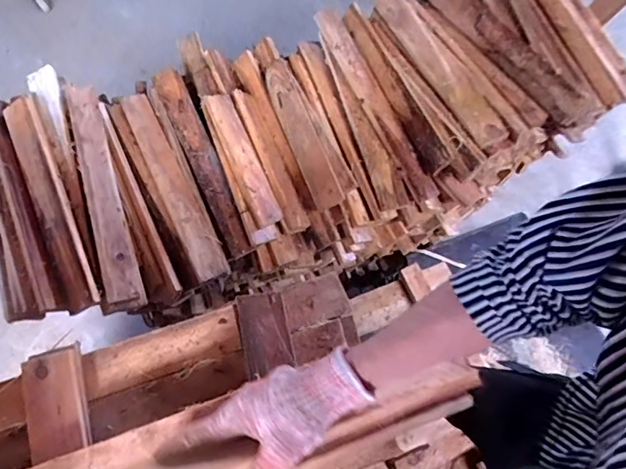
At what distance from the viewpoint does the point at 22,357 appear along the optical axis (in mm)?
2164

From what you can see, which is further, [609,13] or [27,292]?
[609,13]

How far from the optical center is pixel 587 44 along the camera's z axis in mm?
1079

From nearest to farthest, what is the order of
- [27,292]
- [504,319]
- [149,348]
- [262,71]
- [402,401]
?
1. [504,319]
2. [402,401]
3. [149,348]
4. [27,292]
5. [262,71]

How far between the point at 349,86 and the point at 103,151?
23.43 inches

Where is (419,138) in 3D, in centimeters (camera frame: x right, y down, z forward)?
(24.0, -22.0, 105.2)

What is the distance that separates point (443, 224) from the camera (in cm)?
143.9

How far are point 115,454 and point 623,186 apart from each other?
1.768ft

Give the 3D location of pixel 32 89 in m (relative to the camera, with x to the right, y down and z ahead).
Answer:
(-0.656, -0.341, 0.998)

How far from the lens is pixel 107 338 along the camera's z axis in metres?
2.295

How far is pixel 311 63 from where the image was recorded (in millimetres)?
1158

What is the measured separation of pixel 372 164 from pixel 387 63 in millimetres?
284

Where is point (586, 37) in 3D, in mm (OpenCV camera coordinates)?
(617, -448, 1081)

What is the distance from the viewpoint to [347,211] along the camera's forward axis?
1.014 m

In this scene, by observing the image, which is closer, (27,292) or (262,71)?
(27,292)

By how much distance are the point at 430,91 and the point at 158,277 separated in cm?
73.5

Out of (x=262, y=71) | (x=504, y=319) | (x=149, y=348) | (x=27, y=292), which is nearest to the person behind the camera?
(x=504, y=319)

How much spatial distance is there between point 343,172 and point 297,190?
11.3 cm

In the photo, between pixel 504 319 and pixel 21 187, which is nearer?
pixel 504 319

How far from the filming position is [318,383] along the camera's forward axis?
385 millimetres

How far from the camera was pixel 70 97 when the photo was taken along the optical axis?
38.78 inches

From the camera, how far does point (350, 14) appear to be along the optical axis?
1.218 metres

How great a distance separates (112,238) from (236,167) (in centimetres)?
30.4
